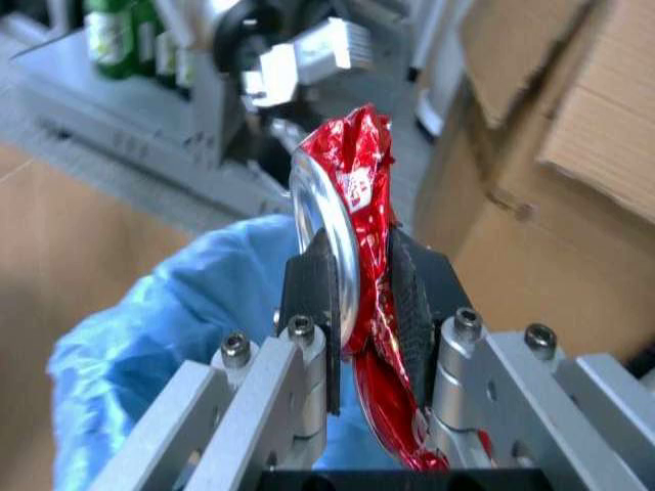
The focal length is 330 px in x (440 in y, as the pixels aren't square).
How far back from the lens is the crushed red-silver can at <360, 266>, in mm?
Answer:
approximately 126 millimetres
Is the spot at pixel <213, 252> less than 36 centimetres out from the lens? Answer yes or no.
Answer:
yes
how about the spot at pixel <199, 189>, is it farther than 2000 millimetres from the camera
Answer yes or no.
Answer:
no
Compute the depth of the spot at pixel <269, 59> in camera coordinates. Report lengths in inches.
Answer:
approximately 9.5 inches
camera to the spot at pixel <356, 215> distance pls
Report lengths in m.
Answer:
approximately 0.129 metres
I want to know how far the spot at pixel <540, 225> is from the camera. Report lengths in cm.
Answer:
approximately 51.8 centimetres
